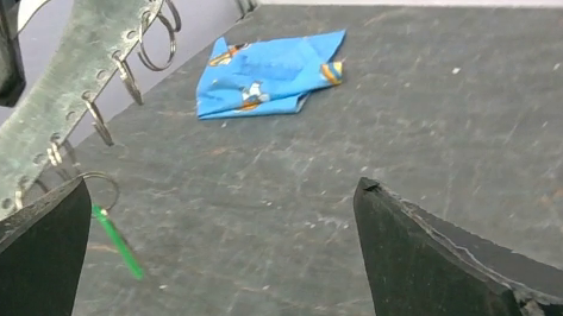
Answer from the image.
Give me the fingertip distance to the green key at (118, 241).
42.5 cm
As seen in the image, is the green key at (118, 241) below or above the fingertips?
below
